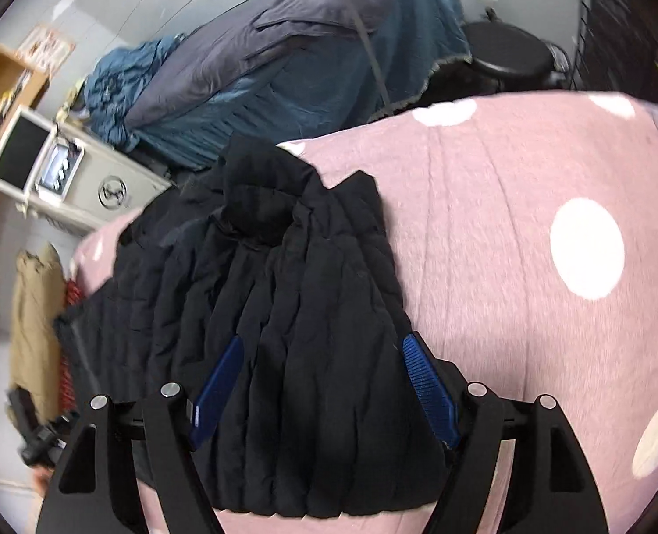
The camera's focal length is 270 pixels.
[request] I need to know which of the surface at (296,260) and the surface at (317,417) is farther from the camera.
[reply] The surface at (296,260)
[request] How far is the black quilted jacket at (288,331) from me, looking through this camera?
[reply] 6.4 inches
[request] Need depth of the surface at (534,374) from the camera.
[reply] 4.6 inches
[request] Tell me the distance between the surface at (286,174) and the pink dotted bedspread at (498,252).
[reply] 6.5 inches
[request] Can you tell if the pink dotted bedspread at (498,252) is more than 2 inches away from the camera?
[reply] Yes
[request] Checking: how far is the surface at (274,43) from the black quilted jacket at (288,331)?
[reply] 21.6 inches
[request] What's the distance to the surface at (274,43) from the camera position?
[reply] 15.5 inches
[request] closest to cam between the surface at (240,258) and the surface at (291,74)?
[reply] The surface at (240,258)
